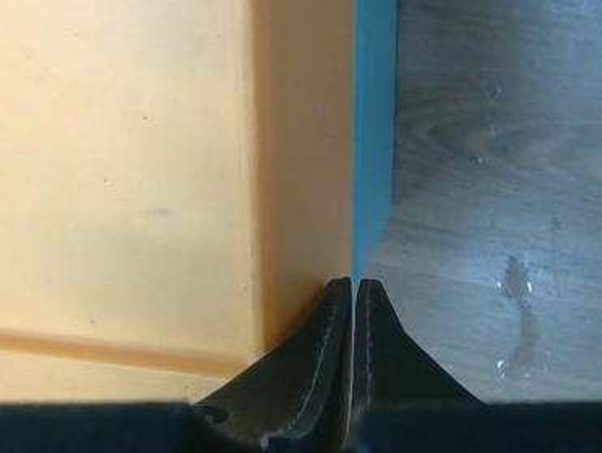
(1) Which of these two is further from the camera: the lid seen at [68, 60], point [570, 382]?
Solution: The more distant is point [570, 382].
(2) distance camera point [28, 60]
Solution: Somewhere near 10.9cm.
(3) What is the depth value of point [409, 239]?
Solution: 25.2cm.
